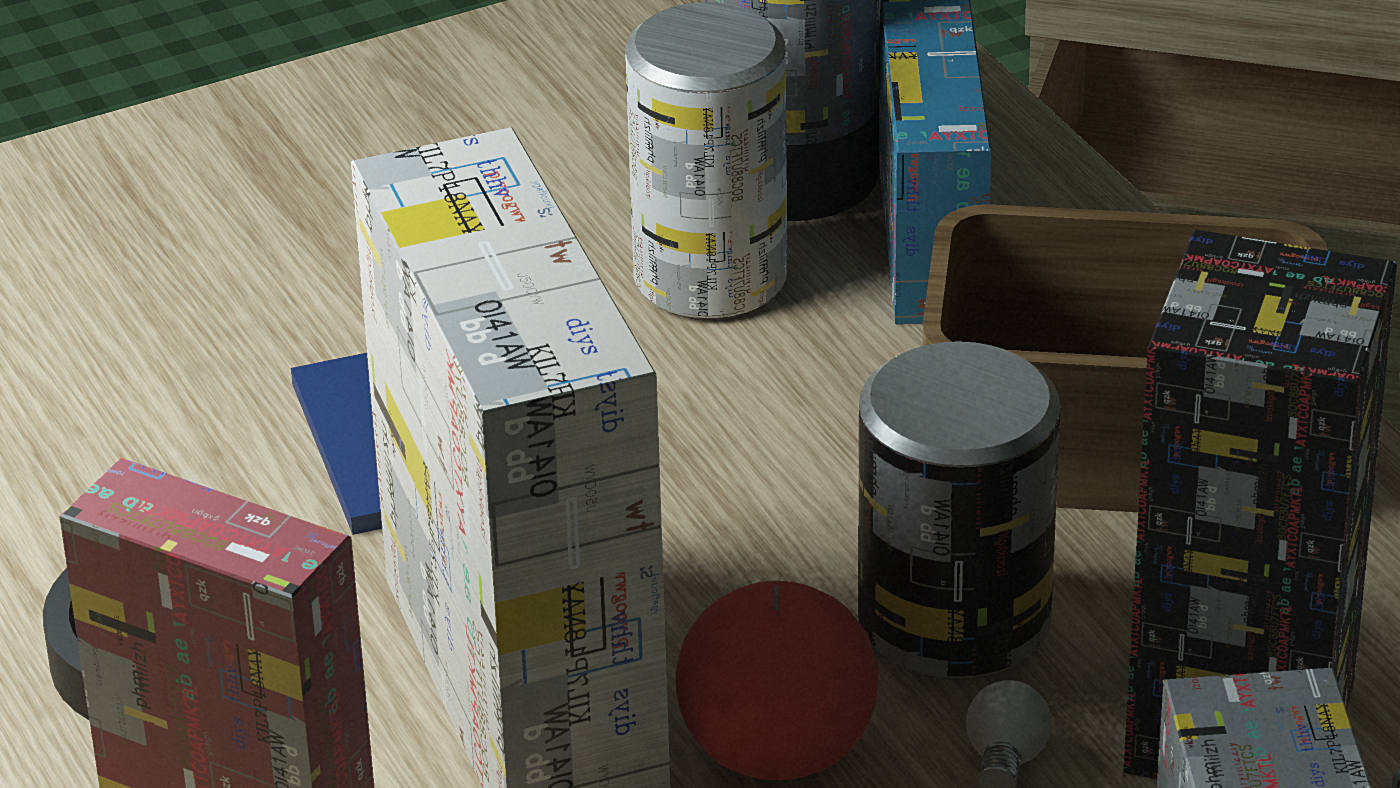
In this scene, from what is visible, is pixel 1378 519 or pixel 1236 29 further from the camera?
pixel 1236 29

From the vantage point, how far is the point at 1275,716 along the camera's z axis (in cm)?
136.2

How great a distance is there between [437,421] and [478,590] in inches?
2.39

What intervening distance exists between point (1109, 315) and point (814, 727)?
0.300 metres

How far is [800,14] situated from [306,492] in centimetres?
29.5

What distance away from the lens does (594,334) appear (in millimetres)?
1378

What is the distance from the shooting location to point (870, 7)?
5.695 ft

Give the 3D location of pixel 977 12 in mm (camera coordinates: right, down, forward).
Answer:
(210, -288, 3070)

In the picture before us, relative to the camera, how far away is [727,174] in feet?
5.489

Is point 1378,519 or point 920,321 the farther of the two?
point 920,321

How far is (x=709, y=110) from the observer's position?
1653 millimetres

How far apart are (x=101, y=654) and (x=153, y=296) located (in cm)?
38.6

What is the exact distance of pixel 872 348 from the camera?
1.703 meters

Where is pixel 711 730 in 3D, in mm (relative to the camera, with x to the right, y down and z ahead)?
(4, 121, 1461)

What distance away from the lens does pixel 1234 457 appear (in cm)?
138.9

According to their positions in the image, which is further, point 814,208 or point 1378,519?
point 814,208

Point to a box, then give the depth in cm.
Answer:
(1255, 469), 138.9 cm

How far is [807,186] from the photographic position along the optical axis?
1769mm
